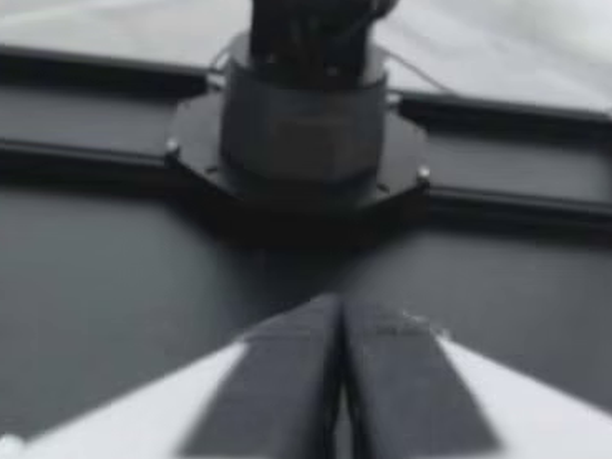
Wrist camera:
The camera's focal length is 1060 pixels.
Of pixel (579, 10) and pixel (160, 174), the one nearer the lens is pixel (160, 174).
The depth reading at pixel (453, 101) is 93 centimetres.
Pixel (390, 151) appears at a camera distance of 82 centimetres.
